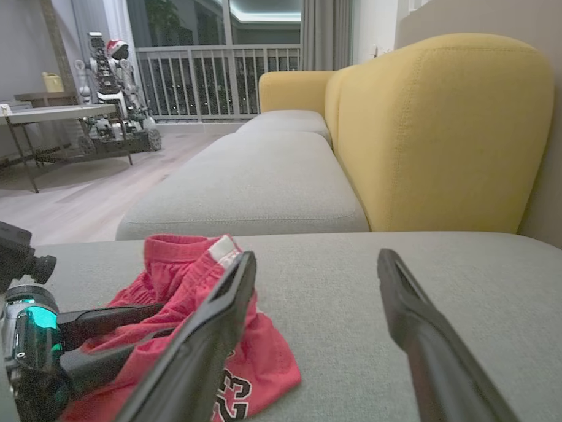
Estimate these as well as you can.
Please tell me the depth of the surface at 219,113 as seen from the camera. About 410.2 centimeters
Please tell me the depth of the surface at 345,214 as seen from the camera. About 66.3 centimeters
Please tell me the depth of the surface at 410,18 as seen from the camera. About 144.1 centimeters
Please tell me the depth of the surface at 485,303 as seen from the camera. About 29.7 centimeters
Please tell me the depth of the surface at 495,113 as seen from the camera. About 50.9 centimeters
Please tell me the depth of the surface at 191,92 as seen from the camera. About 404.8 centimeters
